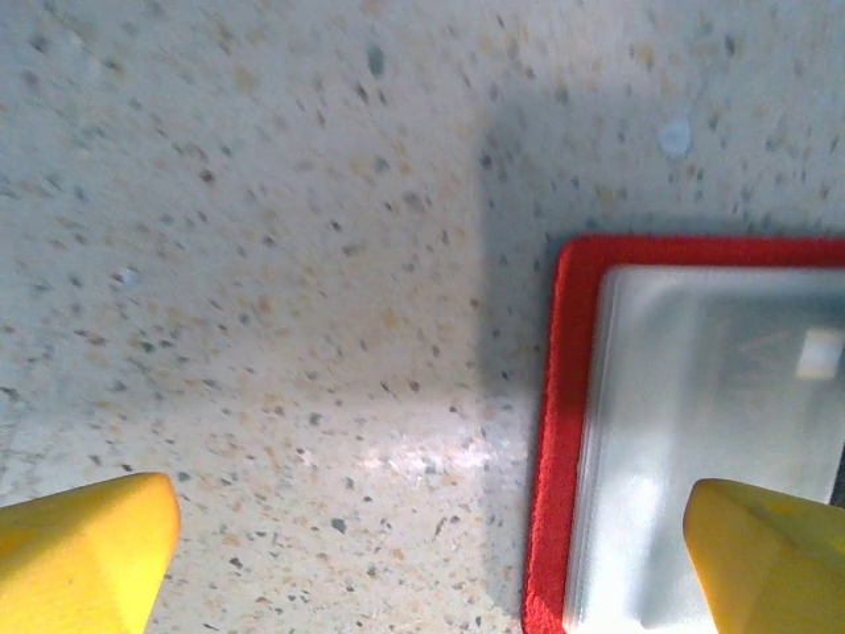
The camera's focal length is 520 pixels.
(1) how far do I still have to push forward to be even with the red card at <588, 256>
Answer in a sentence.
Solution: To be level with the red card at <588, 256>, the gripper must still advance 3.5 cm.
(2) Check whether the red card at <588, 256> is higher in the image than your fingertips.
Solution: Yes.
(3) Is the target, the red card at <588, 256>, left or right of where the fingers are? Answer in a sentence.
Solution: In this image, the red card at <588, 256> sits on the gripper's right.
